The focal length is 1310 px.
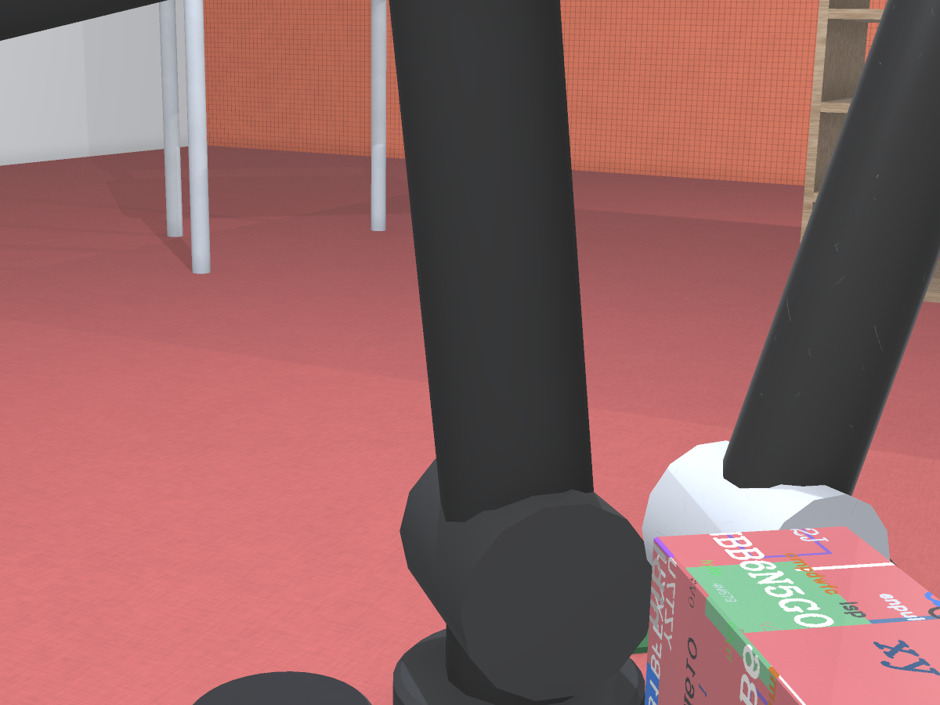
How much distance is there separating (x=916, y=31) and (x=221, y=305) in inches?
55.32

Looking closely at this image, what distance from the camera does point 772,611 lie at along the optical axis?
32.8 centimetres

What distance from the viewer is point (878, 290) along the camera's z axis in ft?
1.53

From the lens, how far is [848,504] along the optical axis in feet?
1.53

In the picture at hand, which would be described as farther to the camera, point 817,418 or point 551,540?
point 551,540

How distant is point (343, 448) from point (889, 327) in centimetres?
76.0

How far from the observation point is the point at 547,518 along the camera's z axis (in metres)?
0.62

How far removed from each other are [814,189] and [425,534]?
1412mm

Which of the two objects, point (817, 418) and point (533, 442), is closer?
point (817, 418)

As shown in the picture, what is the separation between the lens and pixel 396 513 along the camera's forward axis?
40.15 inches

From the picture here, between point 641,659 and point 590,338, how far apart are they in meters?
0.87

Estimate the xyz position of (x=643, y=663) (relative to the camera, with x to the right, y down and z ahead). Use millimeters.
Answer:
(104, 187, 783)

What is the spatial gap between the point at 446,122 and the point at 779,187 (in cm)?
288.9

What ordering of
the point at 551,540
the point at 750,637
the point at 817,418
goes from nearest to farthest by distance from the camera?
the point at 750,637 → the point at 817,418 → the point at 551,540

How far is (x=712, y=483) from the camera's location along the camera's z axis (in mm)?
492

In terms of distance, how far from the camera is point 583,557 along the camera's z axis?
2.063ft

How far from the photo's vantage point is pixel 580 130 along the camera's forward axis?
143.53 inches

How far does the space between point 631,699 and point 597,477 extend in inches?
17.67

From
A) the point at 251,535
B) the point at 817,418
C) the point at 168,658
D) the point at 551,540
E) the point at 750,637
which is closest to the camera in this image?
the point at 750,637

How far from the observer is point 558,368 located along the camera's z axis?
2.044ft

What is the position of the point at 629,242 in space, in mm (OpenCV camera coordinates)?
(293, -202, 2396)

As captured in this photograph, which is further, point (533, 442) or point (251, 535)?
point (251, 535)

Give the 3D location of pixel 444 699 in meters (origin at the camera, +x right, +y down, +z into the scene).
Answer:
(-0.013, 0.177, 0.666)
